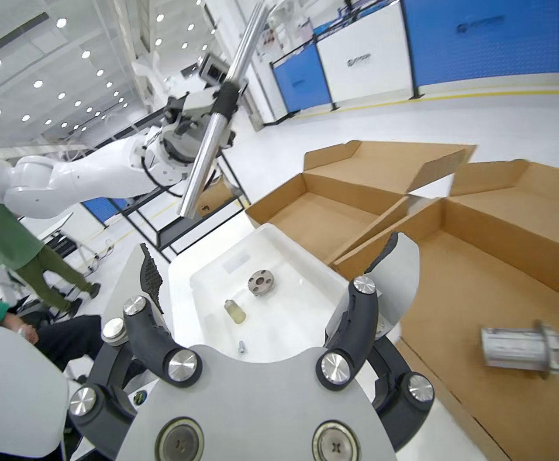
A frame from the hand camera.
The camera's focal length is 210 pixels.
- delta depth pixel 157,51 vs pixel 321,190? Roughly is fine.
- Around 13 feet
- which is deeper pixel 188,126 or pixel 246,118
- Pixel 246,118
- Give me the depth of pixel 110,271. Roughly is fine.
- Around 8 feet
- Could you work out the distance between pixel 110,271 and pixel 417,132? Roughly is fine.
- Around 12 feet
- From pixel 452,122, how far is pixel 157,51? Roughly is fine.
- Around 19 feet
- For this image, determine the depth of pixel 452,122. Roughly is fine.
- Around 6 feet
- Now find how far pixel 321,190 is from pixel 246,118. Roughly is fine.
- Around 16 feet
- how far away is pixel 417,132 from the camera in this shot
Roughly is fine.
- Around 6 feet
